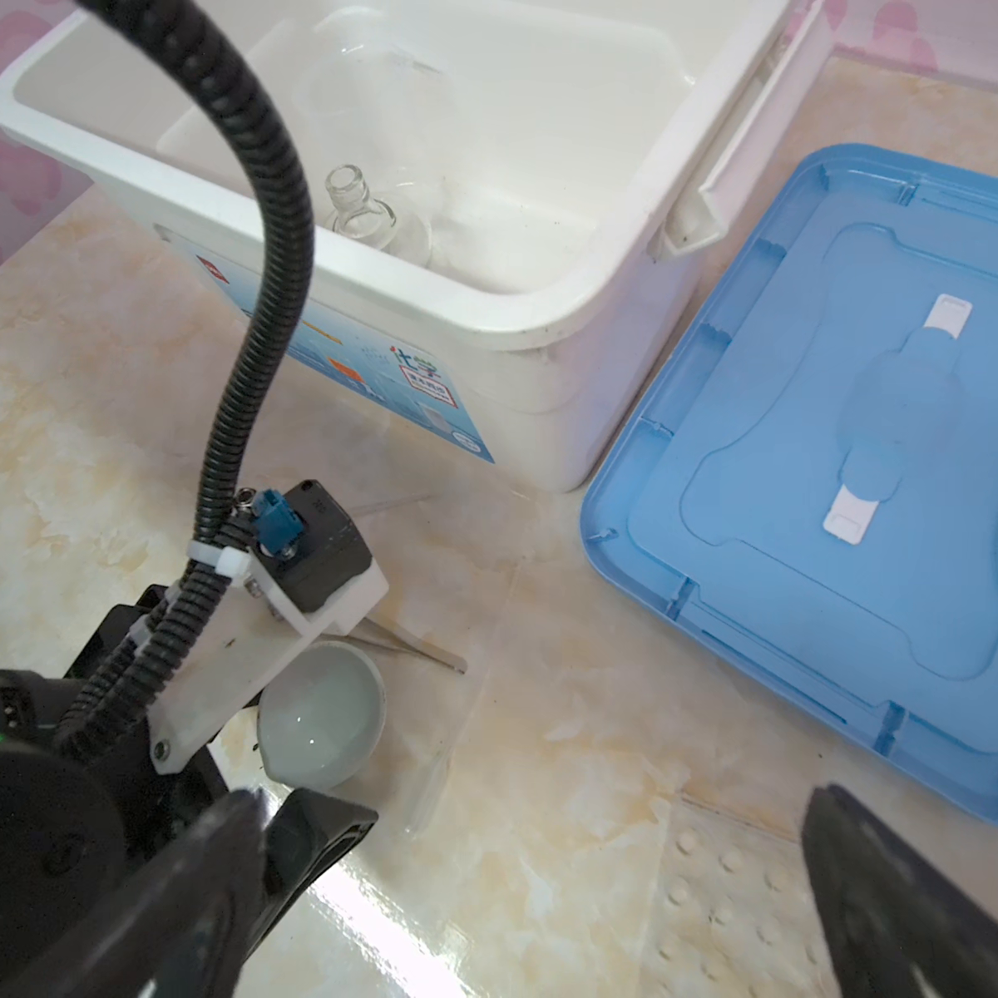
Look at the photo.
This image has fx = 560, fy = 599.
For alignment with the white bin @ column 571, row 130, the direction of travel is right.
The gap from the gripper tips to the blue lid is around 28.0 centimetres.
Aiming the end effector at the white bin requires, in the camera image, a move up.
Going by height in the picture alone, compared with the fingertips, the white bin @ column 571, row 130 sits higher.
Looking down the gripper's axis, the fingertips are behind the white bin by 34.9 centimetres.
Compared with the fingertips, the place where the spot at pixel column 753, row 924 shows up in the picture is lower.
